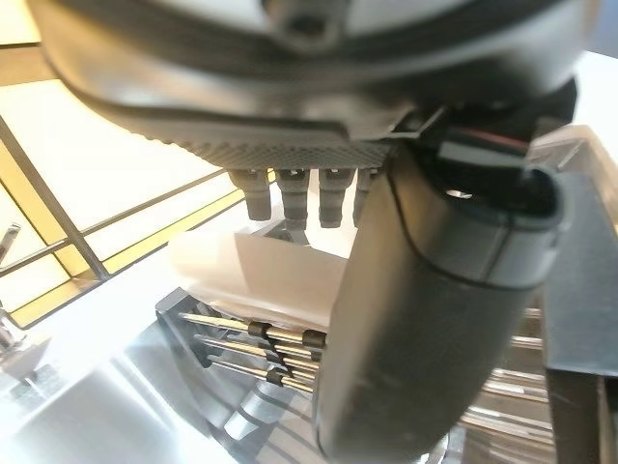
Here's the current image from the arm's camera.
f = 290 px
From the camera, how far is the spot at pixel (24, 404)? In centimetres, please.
23.9 cm.

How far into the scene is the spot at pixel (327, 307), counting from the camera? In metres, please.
0.122 m.

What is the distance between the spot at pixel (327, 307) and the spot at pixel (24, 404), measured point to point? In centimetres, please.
29.5 cm.

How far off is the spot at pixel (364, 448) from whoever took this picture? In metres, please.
0.094 m.

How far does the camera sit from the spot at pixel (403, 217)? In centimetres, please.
6.0 cm.

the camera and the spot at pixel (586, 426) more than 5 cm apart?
Yes.

